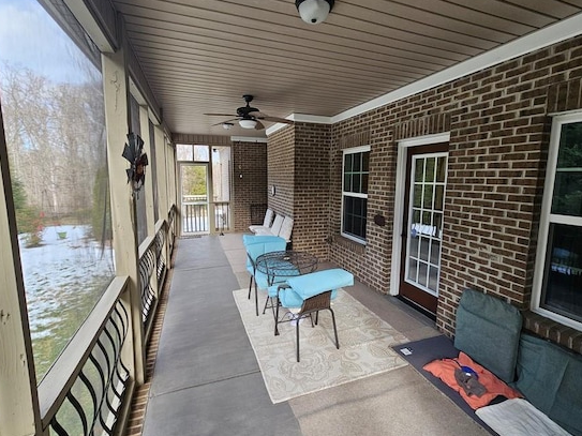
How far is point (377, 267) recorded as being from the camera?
3966 mm

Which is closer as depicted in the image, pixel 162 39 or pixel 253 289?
pixel 162 39

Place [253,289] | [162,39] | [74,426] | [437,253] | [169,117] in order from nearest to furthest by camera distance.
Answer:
[74,426], [162,39], [437,253], [253,289], [169,117]

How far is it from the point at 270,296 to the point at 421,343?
1.57m

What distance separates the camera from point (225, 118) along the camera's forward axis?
17.6 feet

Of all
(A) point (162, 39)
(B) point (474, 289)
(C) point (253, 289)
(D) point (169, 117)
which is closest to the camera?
(A) point (162, 39)

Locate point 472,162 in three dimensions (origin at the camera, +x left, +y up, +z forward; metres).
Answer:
(-1.66, 0.52, 2.52)

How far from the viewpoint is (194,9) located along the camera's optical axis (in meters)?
1.75

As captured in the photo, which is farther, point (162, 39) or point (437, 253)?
point (437, 253)

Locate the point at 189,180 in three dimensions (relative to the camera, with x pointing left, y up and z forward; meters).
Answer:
(3.01, 1.13, 8.30)

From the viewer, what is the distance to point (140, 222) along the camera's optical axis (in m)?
3.24

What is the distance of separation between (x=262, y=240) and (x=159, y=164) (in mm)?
2481

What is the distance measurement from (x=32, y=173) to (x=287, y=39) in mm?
1866

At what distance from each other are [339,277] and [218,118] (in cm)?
426

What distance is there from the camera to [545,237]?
2125 millimetres

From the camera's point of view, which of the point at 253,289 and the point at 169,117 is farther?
the point at 169,117

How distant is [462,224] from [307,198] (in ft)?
9.50

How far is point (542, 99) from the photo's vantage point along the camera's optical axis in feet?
6.49

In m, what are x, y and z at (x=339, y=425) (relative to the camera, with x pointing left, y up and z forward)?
(-0.32, -1.37, 1.89)

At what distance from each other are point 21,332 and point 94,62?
5.83 ft

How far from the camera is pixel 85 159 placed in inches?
67.5

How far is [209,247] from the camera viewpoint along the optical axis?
21.1 ft

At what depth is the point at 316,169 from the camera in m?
5.14
